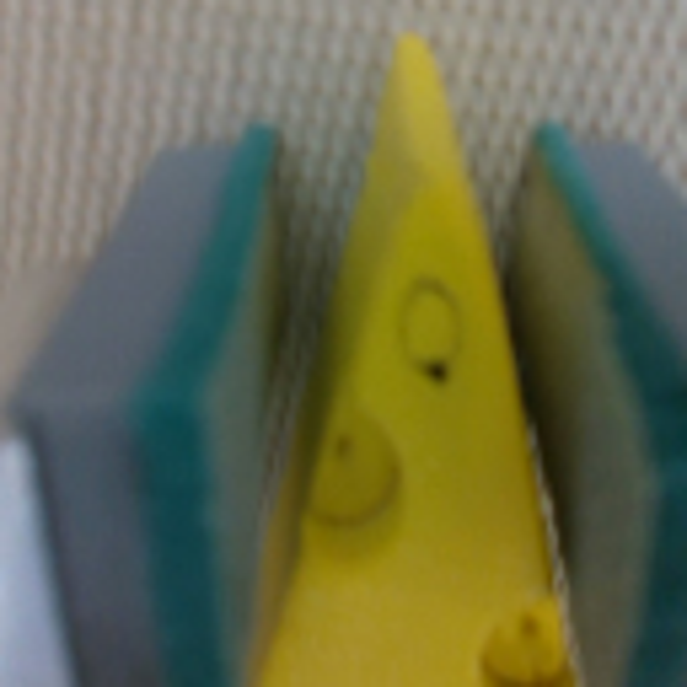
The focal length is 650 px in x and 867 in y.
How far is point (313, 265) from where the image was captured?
0.09 meters

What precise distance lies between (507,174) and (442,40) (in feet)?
0.05

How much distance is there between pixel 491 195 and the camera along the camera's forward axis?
9.0 cm

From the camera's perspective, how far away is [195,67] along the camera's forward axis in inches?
3.31

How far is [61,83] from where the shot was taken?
0.08 m

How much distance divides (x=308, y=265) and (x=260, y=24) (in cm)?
2.5

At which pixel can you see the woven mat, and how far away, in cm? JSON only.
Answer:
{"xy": [136, 83], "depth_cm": 8.4}

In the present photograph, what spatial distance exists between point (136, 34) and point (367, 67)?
2.9cm

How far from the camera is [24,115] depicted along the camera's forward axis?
8.4 cm

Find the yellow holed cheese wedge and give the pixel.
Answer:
(415, 405)

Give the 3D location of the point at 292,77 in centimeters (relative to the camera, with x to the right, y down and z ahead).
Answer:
(-0.7, -2.7, 8.5)

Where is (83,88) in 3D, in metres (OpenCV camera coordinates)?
(-0.033, -0.025, 0.084)

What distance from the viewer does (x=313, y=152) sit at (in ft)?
0.29

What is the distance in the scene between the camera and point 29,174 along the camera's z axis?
0.285 ft

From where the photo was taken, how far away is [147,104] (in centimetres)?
8.5
